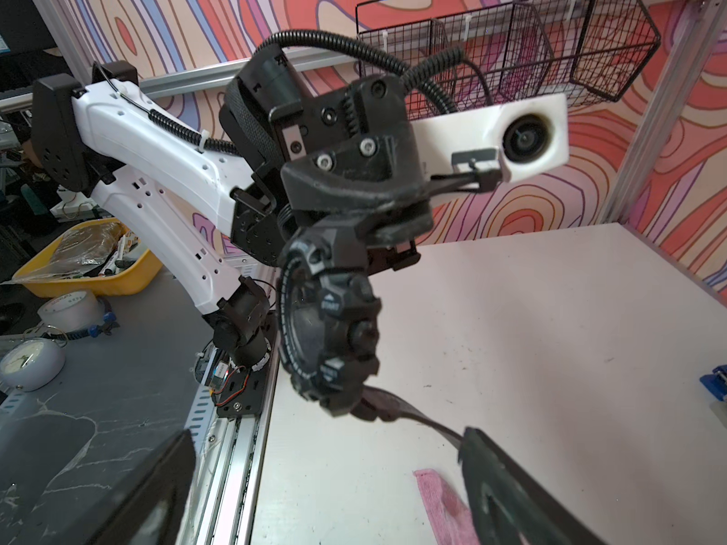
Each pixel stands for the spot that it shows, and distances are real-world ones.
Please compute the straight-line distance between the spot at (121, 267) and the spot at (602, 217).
roughly 1112 millimeters
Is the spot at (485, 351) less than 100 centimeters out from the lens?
yes
